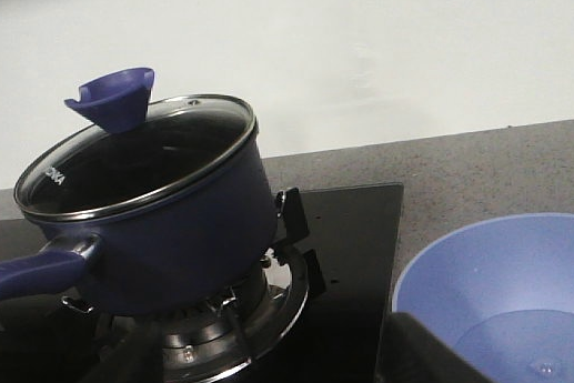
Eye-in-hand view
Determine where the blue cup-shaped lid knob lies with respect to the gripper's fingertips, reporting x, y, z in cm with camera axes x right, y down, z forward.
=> (-10.7, -10.2, 24.1)
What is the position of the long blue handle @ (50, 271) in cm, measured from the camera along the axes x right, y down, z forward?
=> (-12.0, 3.4, 29.5)
